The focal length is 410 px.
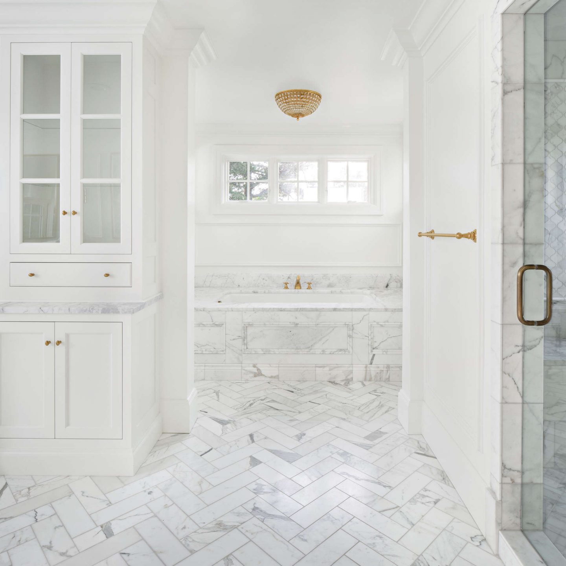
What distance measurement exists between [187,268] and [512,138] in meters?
1.77

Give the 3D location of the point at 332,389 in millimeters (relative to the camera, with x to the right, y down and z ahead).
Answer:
(391, 840, 3209)

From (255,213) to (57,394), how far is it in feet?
9.82

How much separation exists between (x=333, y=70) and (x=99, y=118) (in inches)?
67.8

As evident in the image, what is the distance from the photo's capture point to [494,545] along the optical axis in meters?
1.48

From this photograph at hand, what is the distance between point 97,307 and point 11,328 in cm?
44

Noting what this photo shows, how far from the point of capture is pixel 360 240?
455 centimetres

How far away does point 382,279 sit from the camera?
4555 millimetres

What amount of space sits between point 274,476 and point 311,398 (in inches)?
42.8

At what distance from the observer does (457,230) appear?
1.90m

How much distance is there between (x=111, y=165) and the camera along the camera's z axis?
2076 mm

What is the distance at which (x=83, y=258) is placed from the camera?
2.07 metres

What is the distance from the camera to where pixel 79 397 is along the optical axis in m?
1.99

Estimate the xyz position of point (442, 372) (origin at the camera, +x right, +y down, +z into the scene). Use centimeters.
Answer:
(83, 46, 211)

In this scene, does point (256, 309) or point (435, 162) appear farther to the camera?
point (256, 309)

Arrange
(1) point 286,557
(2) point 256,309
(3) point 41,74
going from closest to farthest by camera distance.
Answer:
1. (1) point 286,557
2. (3) point 41,74
3. (2) point 256,309

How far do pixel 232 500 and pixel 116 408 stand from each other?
710 millimetres

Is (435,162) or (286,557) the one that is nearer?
(286,557)

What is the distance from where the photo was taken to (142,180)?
2072 millimetres

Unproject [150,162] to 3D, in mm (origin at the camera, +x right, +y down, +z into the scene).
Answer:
(-720, -651, 2213)

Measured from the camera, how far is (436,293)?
7.21 ft

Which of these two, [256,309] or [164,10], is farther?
[256,309]

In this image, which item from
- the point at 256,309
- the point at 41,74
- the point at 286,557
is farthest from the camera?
the point at 256,309
